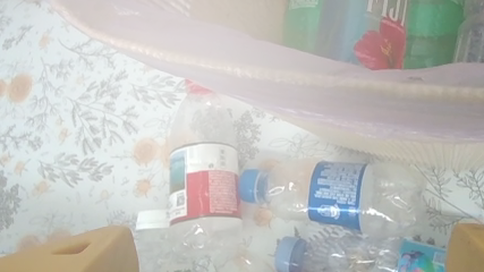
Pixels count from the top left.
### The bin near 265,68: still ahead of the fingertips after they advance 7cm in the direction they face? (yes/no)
No

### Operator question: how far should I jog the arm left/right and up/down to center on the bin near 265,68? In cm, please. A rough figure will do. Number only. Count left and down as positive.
1, -2

